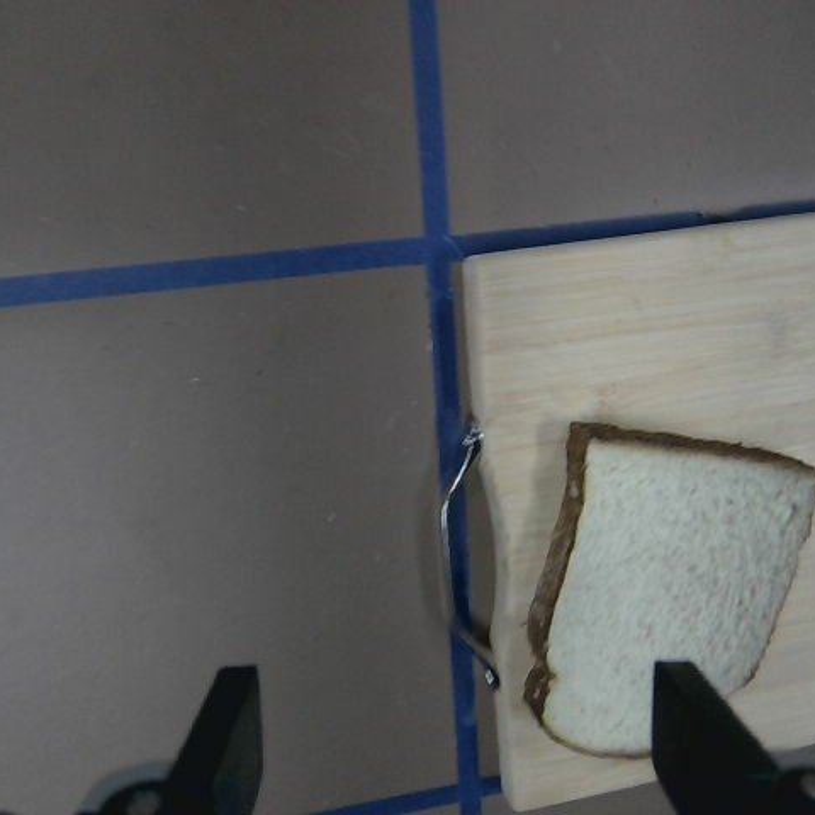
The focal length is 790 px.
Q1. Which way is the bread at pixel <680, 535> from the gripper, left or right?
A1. right

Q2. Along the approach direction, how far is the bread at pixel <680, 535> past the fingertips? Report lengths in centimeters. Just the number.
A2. 15

